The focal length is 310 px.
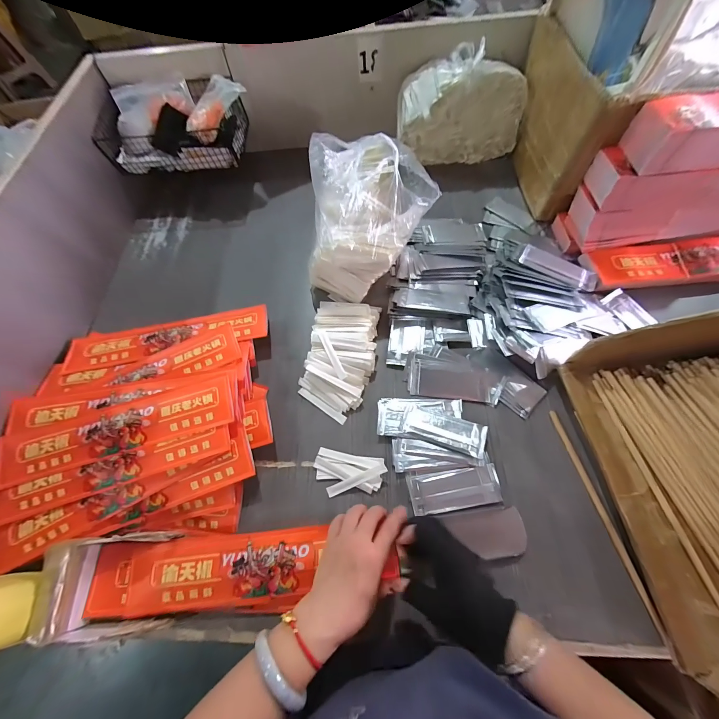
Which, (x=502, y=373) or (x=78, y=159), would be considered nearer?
(x=502, y=373)

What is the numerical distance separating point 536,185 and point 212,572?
84.1cm

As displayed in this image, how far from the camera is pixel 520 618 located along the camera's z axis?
0.963 ft

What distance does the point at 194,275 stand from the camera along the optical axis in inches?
23.12

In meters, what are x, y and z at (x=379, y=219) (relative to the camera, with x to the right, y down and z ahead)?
(0.031, -0.212, 0.461)

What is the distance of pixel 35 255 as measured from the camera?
1.622 feet

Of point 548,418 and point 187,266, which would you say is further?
point 187,266

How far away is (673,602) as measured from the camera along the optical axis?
0.339 metres

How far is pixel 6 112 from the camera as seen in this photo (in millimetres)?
716

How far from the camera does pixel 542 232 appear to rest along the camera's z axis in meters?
0.602

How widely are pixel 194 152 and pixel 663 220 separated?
87.8 centimetres

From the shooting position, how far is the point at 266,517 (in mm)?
429

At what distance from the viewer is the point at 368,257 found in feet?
1.538

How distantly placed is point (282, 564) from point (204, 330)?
1.225 ft

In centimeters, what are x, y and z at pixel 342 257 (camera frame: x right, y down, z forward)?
(-2.6, -15.7, 47.3)

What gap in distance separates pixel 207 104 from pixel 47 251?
399 mm

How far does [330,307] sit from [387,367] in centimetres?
14.9

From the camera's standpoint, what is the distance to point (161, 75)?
604 mm

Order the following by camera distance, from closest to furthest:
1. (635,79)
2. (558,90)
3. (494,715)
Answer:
1. (494,715)
2. (635,79)
3. (558,90)

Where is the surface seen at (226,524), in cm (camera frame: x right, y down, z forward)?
(-18.6, 23.1, 42.7)

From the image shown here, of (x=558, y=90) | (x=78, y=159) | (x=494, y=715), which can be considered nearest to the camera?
(x=494, y=715)

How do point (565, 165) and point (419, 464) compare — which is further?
point (565, 165)

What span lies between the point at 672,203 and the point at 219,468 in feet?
2.654
